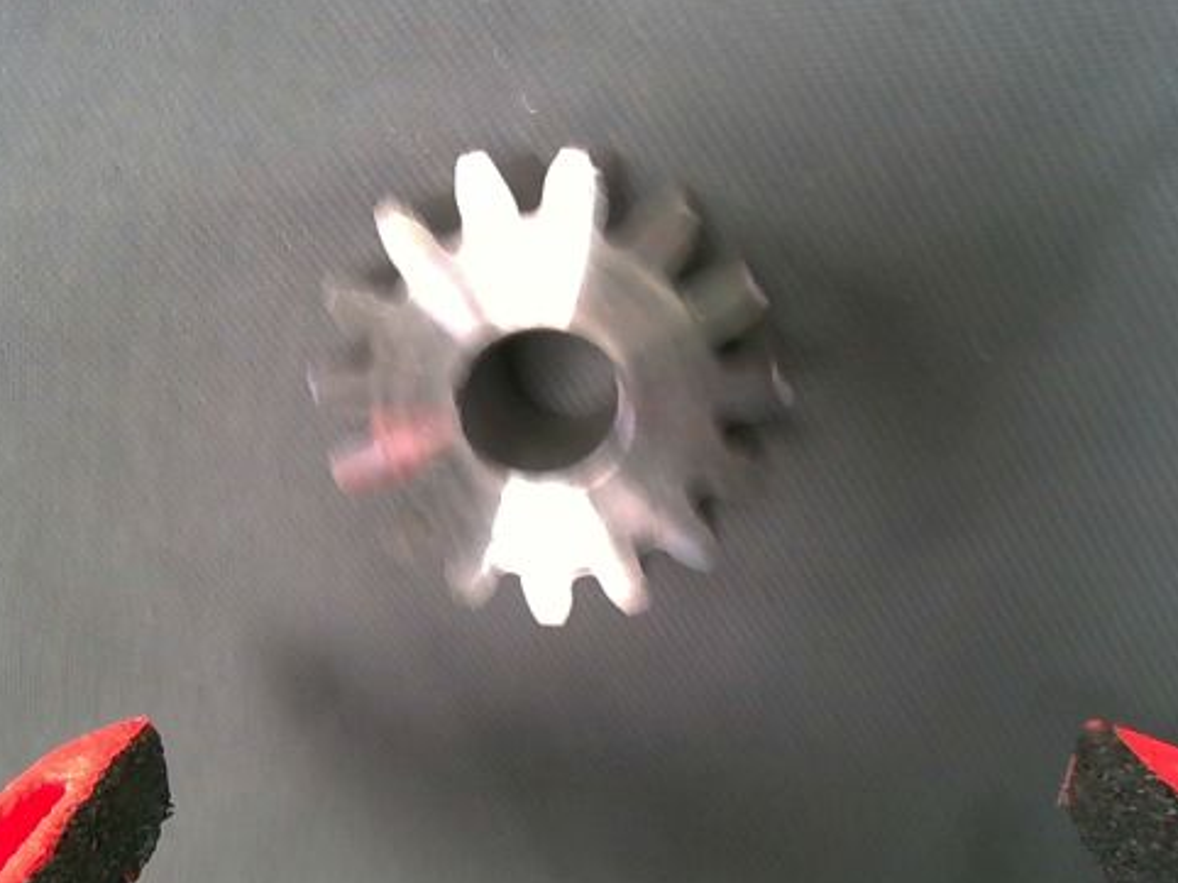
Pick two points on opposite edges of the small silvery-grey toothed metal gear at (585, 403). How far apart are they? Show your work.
Actual size ≈ 3.9 cm
Edges: (345, 288), (744, 479)
Size in the image = √((744 - 345)² + (479 - 288)²) = 442 px
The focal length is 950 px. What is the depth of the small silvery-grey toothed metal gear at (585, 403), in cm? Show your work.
Depth = focal length · actual size / size in the image = 950 · 3.9 / 442 = 8.4 cm
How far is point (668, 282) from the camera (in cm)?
7.8
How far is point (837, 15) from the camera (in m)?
0.088
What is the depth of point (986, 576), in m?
0.107
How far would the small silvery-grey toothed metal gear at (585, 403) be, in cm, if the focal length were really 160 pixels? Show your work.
Depth = focal length · actual size / size in the image = 160 · 3.9 / 442 = 1.4 cm
